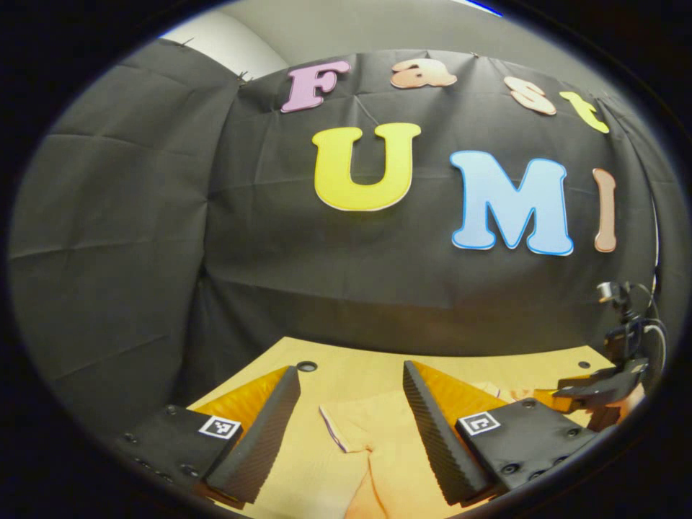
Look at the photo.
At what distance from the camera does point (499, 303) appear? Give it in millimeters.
563 millimeters
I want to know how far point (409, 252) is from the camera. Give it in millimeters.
644 millimeters
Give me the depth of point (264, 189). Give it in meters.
0.788 meters
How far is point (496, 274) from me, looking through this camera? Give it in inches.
22.0 inches
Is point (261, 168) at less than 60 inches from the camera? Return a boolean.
True
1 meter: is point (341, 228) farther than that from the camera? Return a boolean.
False
